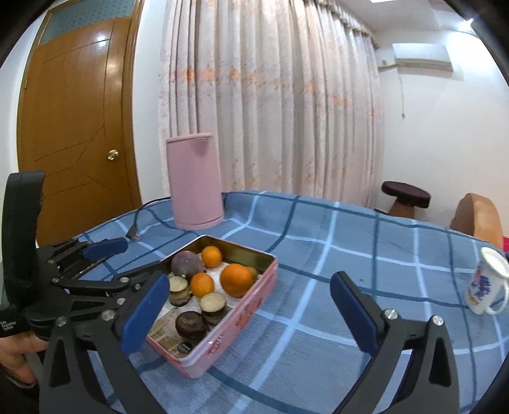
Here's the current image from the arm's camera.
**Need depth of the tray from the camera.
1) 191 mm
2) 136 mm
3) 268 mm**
2

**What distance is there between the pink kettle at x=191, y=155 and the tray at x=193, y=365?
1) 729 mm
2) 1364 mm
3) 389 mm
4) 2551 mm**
3

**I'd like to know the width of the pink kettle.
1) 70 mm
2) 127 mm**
2

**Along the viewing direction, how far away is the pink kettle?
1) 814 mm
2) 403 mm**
2

